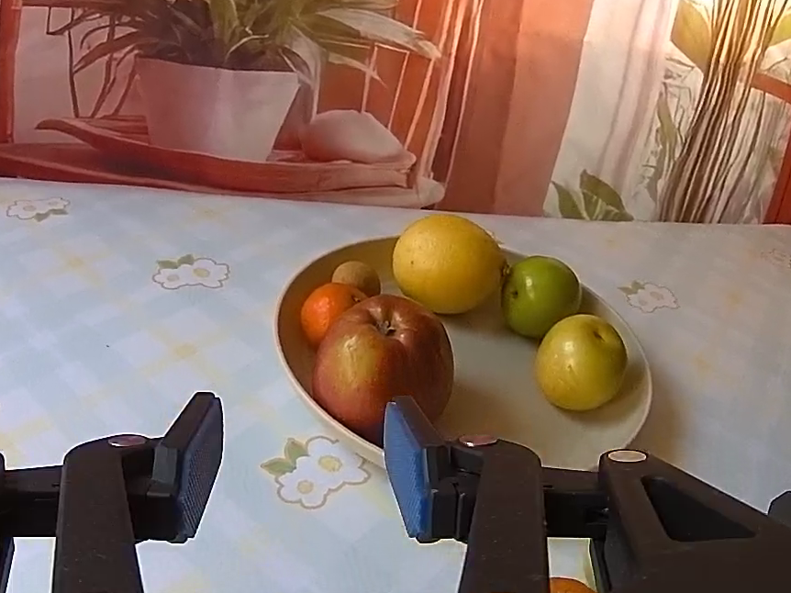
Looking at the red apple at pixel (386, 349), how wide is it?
roughly 6.0 cm

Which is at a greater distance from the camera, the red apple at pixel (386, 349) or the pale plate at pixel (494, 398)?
the pale plate

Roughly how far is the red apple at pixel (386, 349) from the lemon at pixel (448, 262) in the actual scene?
roughly 10.4 cm

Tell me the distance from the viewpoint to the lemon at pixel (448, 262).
roughly 35.8 cm

